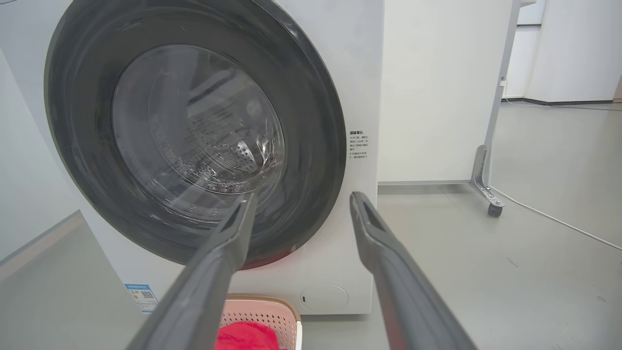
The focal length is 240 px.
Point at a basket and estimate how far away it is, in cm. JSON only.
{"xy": [249, 307], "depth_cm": 49.5}
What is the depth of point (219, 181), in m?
0.478
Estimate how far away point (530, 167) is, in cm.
131.4
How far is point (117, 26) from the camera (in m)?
0.305
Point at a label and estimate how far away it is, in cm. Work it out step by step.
Position in the image: (359, 139)
Opposite edges: (358, 131), (358, 158)
Apparent size = 158 − 131 = 27 px
Actual size ≈ 4.5 cm
Distance from the camera = focal length × actual size ÷ apparent size = 240 × 4.5 ÷ 27 = 40.0 cm
